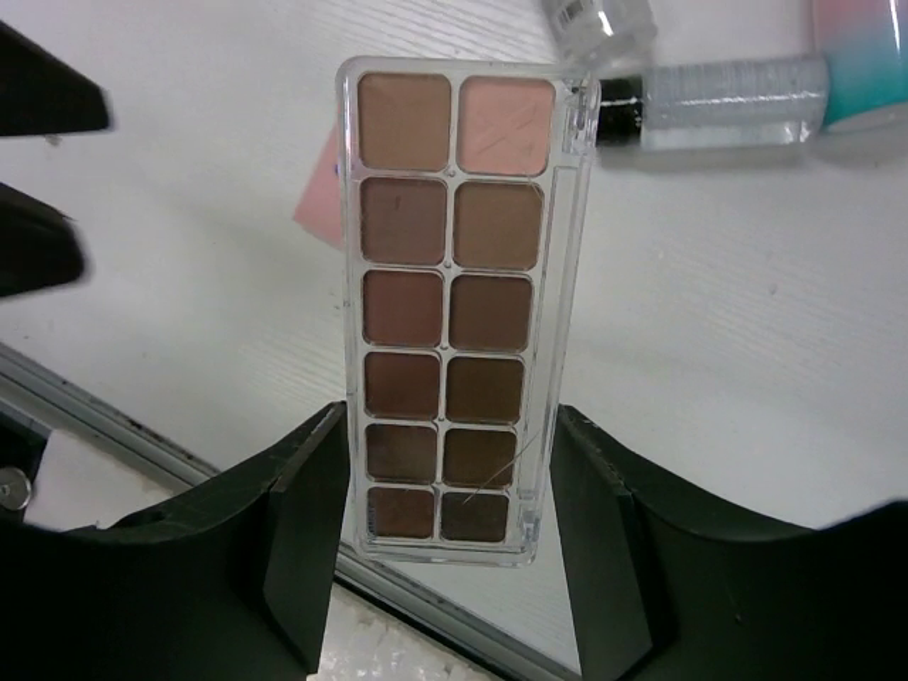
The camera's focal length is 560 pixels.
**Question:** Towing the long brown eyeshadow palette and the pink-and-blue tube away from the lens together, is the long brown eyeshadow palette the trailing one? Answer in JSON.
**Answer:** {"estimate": "yes"}

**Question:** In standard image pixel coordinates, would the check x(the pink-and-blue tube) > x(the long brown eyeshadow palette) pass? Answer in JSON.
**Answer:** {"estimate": "yes"}

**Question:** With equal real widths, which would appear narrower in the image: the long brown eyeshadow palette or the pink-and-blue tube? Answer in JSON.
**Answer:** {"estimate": "the pink-and-blue tube"}

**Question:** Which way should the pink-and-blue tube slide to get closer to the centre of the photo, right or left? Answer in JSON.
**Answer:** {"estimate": "left"}

